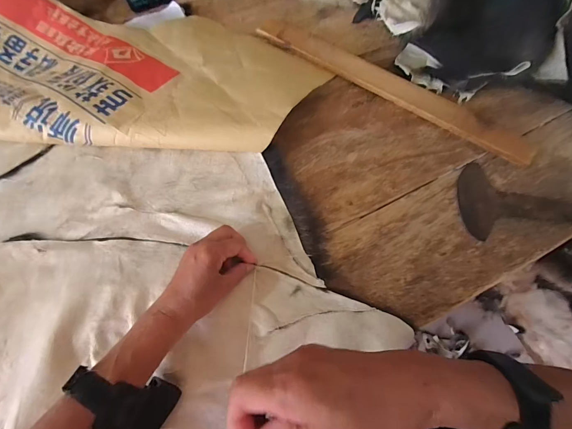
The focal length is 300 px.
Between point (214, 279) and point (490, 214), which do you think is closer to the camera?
point (214, 279)

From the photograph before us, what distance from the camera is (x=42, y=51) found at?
508mm

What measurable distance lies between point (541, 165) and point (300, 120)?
1.177 feet

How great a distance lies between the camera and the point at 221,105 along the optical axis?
0.43 metres

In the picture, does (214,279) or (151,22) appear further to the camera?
(151,22)

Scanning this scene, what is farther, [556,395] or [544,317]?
[544,317]

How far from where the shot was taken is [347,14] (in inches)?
22.03

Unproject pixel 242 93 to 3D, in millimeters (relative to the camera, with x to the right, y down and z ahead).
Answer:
(-64, -178, 445)

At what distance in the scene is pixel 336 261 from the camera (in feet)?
1.28

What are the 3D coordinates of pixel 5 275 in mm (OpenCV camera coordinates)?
(-344, 75, 381)

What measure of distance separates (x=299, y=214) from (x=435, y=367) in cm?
24.0

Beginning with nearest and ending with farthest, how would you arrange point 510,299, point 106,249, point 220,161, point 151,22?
point 106,249 < point 220,161 < point 151,22 < point 510,299

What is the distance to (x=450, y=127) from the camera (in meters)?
0.45

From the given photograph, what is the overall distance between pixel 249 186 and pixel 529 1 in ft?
1.65

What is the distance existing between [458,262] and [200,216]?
338 millimetres

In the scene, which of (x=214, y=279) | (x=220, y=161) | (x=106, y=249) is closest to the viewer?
(x=214, y=279)

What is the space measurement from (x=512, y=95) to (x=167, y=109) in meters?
0.54

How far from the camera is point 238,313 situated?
36.3 cm

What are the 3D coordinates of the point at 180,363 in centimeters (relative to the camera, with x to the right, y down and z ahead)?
(-11.5, 16.2, 33.7)

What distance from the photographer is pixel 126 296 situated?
0.36 metres

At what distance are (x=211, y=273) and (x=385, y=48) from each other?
0.47 meters

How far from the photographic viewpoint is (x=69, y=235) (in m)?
0.40

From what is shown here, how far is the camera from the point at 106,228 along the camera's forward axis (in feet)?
1.31
